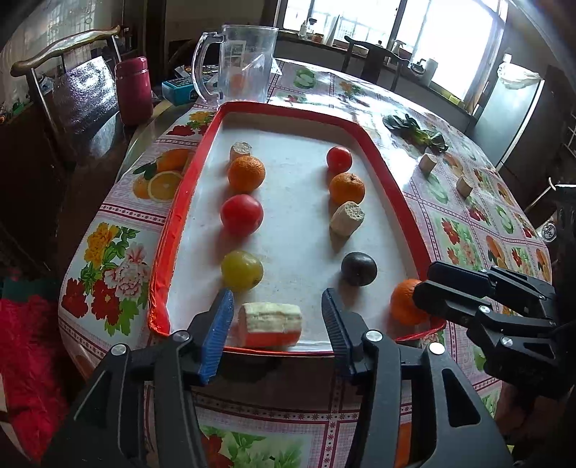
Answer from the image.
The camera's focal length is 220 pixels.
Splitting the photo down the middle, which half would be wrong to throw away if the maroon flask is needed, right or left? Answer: Left
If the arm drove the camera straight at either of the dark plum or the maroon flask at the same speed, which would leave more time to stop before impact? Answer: The maroon flask
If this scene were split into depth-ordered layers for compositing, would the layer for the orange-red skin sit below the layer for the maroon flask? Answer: No
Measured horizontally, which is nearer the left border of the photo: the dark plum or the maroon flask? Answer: The maroon flask
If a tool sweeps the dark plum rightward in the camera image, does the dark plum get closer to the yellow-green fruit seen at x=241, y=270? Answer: No
